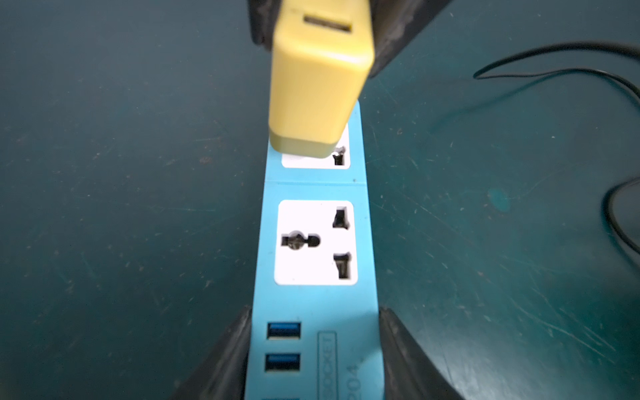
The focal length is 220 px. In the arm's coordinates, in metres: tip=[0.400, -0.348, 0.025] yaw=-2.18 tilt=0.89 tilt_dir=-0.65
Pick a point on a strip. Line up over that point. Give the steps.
Strip: pixel (313, 243)
Spot straight below the gripper: (317, 322)
Offset right in the image ≈ -0.003 m
Offset up in the image ≈ 0.029 m
Image right, in the arm's axes = (cos(yaw), sin(yaw)) = (cos(-2.18), sin(-2.18)) = (-0.572, -0.820)
Image up, in the arm's axes = (-sin(yaw), cos(yaw)) = (0.820, -0.572)
Move = offset right × image right + offset up × image up = -0.003 × (-0.572, -0.820) + 0.029 × (0.820, -0.572) = (0.025, -0.014) m
Target = tip + move = (0.400, -0.348) + (0.025, -0.014) = (0.425, -0.362) m
Distance to move = √(0.025² + (-0.014)²) = 0.029 m
Lined up to begin with (within 0.02 m)? 0.029 ≥ 0.02, so no
